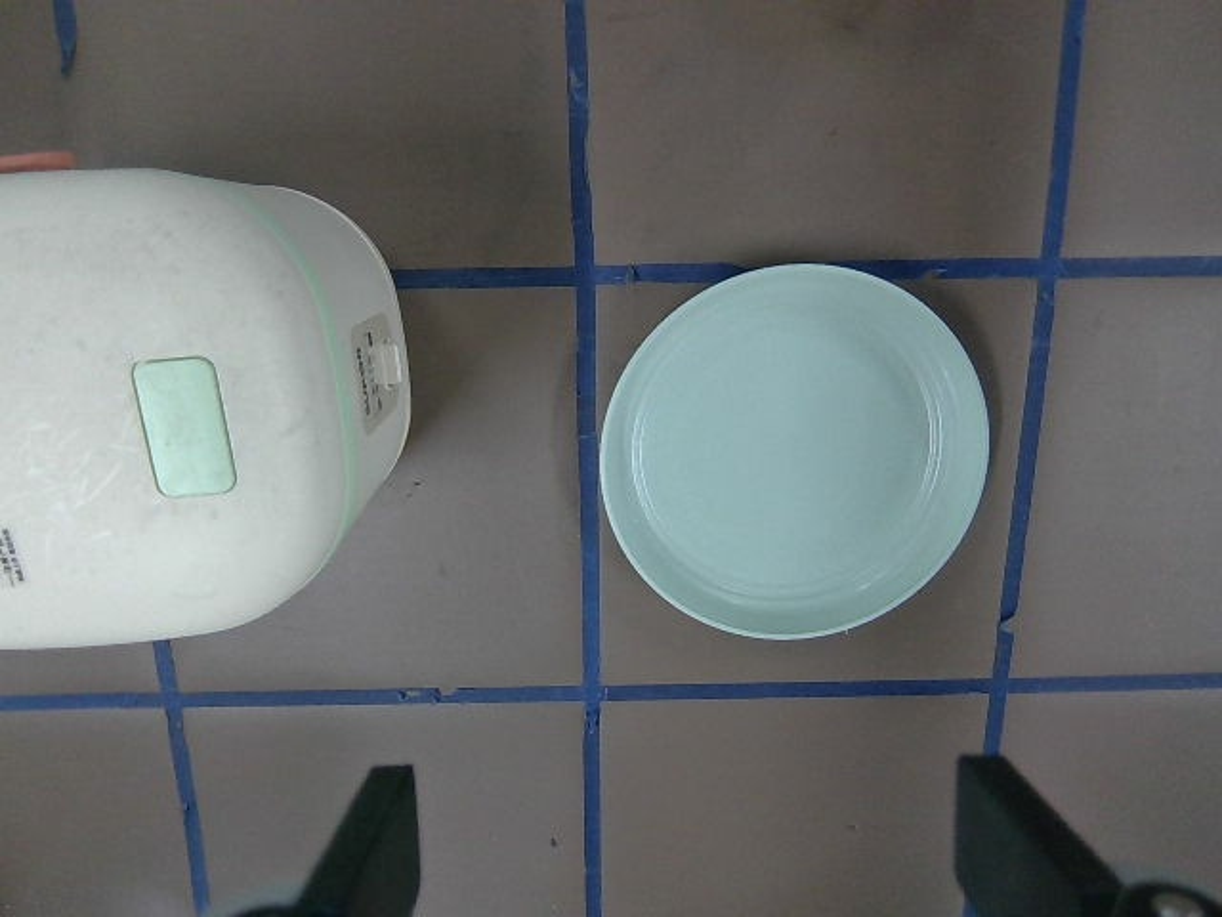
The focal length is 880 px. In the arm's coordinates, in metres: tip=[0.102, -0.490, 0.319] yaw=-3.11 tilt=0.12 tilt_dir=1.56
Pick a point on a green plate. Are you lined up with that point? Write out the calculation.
Green plate: at (795, 430)
Where the gripper would land: (642, 445)
Error right in the image ≈ 0.080 m
Error up in the image ≈ 0.005 m
Image right, in the arm's axes = (cos(yaw), sin(yaw)) = (cos(-3.11), sin(-3.11)) = (-1.000, -0.032)
Image up, in the arm's axes = (-sin(yaw), cos(yaw)) = (0.032, -1.000)
Move = error right × image right + error up × image up = 0.080 × (-1.000, -0.032) + 0.005 × (0.032, -1.000) = (-0.080, -0.008) m
Goal = tip + move = (0.102, -0.490) + (-0.080, -0.008) = (0.022, -0.498) m
Distance to move = √((-0.080)² + (-0.008)²) = 0.080 m
Lined up (within 0.02 m)? 0.080 ≥ 0.02, so no
